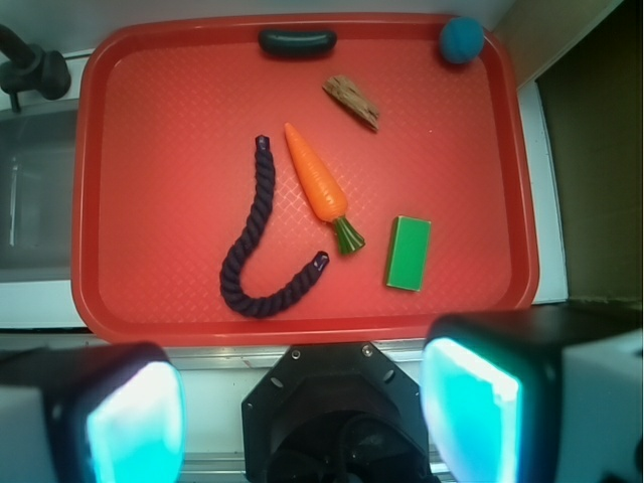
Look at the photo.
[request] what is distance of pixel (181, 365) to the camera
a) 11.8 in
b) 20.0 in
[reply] a
